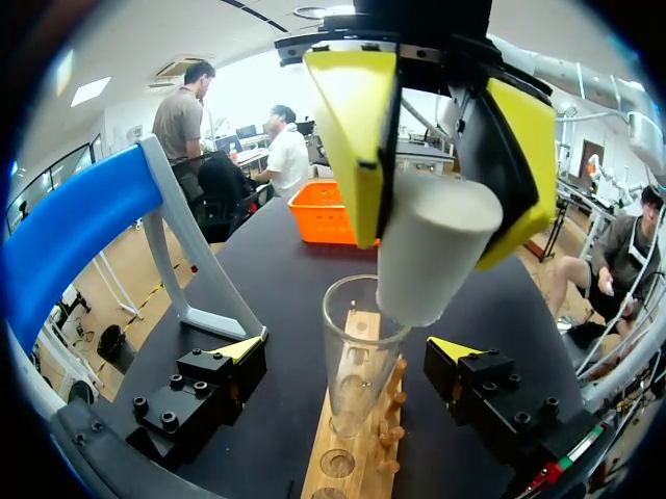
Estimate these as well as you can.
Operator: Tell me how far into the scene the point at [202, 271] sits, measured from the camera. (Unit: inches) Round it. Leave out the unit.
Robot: 8
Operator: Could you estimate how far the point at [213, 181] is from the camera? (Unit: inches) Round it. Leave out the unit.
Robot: 39
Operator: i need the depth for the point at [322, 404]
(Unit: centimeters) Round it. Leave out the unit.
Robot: 20
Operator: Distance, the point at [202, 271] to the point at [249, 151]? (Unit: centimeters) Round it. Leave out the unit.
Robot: 239
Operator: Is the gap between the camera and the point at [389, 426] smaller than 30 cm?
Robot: Yes.
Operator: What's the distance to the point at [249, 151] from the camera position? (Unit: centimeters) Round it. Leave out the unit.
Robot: 205
